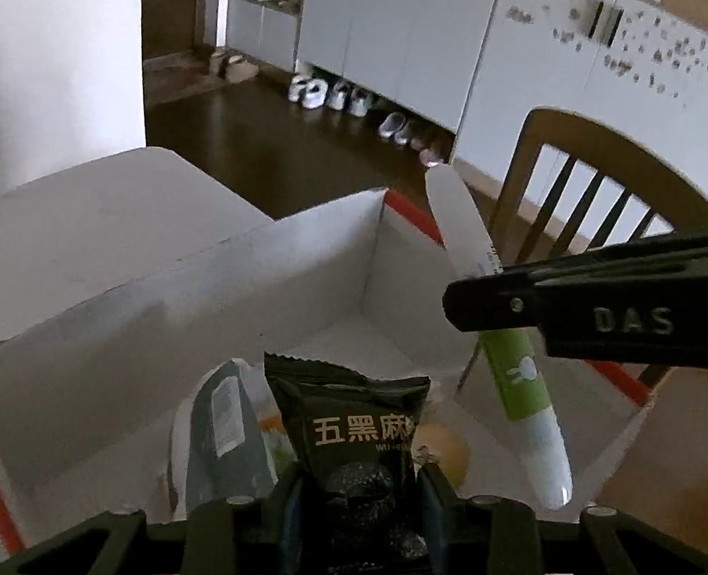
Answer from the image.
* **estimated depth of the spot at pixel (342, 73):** 2326 mm
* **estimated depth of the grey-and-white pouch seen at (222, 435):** 208 mm
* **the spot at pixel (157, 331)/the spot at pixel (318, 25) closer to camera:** The spot at pixel (157, 331)
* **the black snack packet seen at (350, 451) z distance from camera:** 141 mm
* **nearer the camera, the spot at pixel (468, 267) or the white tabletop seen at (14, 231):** The spot at pixel (468, 267)
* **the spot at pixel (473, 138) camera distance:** 1996 mm
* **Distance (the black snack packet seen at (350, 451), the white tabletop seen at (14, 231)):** 435 mm
